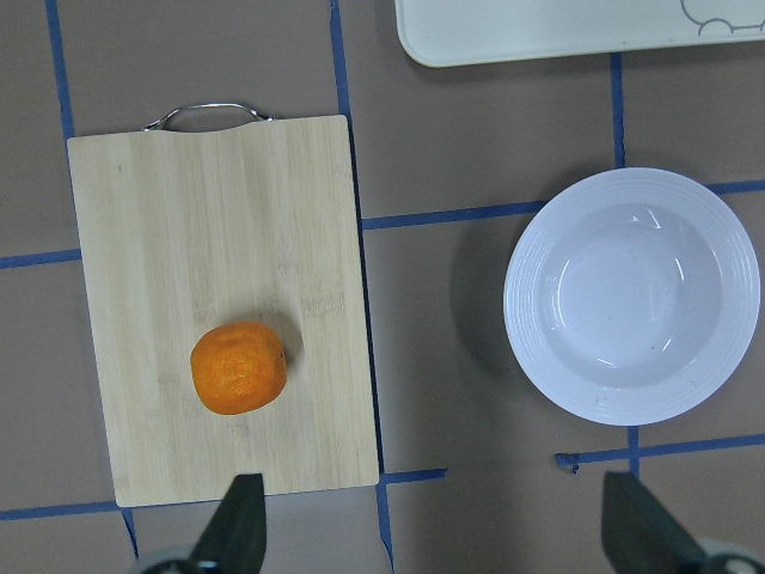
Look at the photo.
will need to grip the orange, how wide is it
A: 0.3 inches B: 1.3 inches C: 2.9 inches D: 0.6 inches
C: 2.9 inches

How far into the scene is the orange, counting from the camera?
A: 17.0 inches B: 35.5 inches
A: 17.0 inches

